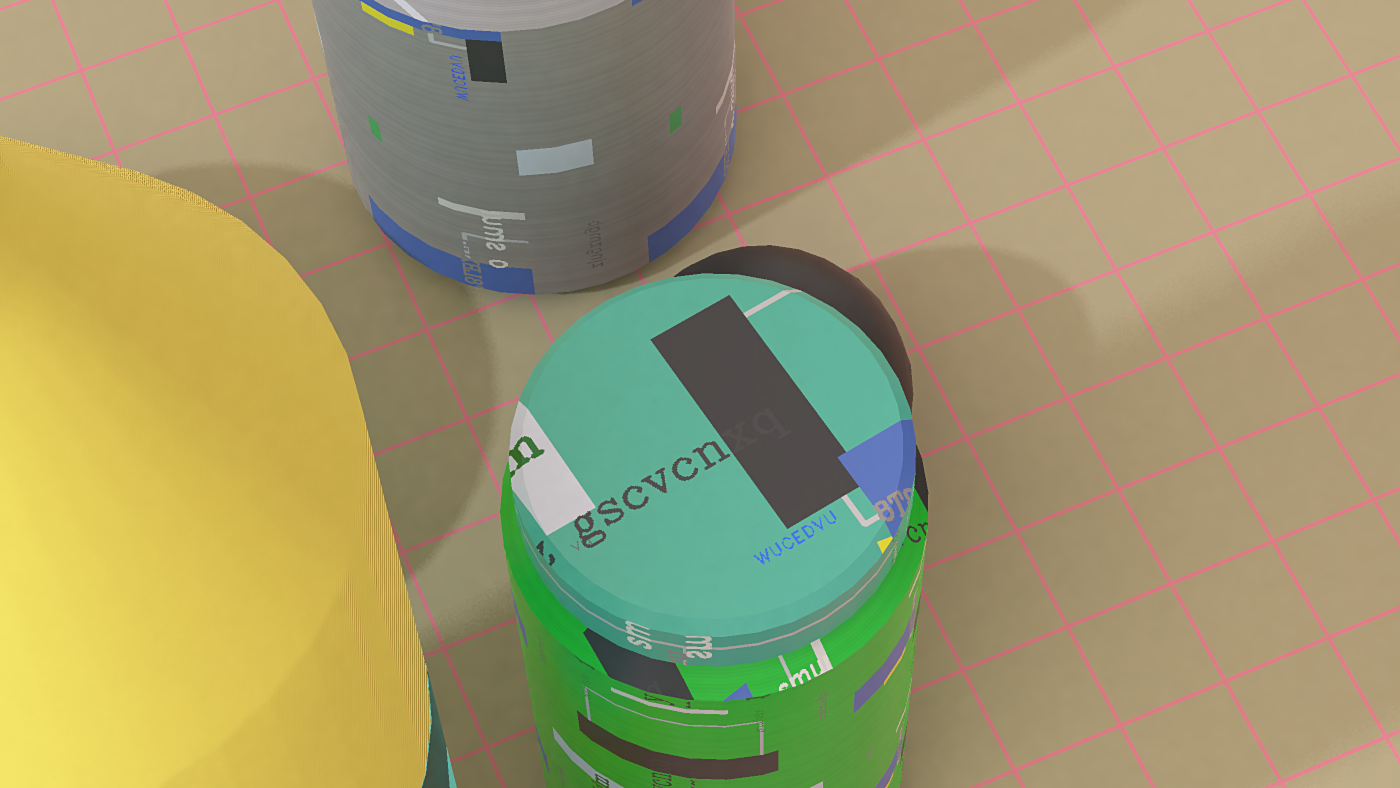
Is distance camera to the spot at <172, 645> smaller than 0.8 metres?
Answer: yep
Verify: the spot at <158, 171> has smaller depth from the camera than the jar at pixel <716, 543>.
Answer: nope
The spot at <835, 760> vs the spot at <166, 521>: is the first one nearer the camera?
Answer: nope
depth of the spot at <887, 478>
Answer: Looking through the camera, the spot at <887, 478> is about 0.465 metres away.
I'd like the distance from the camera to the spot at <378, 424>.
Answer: Seen from the camera, the spot at <378, 424> lies at a depth of 0.624 metres.
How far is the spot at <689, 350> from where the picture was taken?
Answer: Measured from the camera, the spot at <689, 350> is 0.476 metres away.
